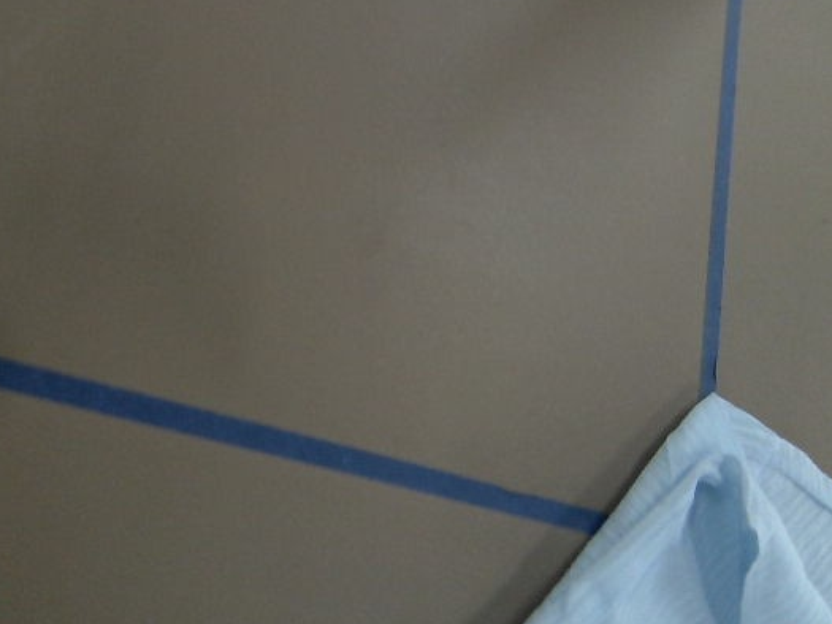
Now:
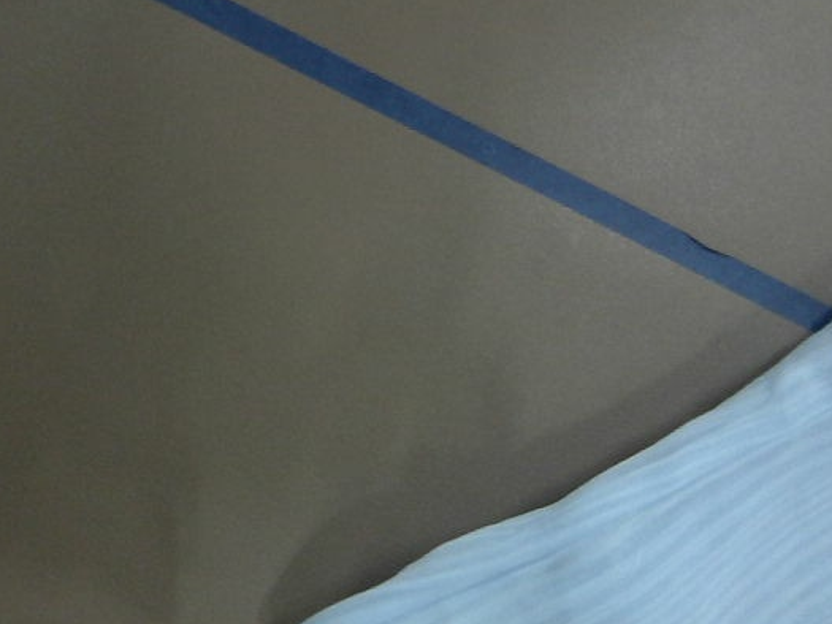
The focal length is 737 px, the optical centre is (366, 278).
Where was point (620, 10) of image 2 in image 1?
[428, 319]
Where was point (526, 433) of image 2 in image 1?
out of view
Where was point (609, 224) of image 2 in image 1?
[440, 493]
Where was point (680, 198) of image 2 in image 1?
[488, 459]
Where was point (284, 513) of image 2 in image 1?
out of view
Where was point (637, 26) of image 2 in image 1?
[442, 328]
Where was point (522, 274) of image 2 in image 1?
[383, 551]
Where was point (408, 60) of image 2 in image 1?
[277, 404]
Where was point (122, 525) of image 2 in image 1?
out of view
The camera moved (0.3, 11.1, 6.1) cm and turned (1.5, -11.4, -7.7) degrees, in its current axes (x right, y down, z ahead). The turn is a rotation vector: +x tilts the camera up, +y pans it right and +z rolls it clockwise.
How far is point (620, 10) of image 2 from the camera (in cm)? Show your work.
In image 1: (428, 319)
Lens distortion: small
Without the rotation = (428, 319) rotated by (-1.5, 11.4, 7.7) degrees = (572, 359)
Shift in y = 359 - 10 = 349 px
Pixels from centre = 359 - 278 = 81 px
Depth = (focal length × move down - pixels from centre × move ahead) / shift = (737 × 11.1 - 81 × 6.1) / 349 = (8180.7 - 494.1) / 349 = 7686.6 / 349 = 22.0 cm
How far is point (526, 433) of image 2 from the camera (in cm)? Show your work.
In image 1: out of view, so can't triangulate
Depth ≈ 19.1 cm
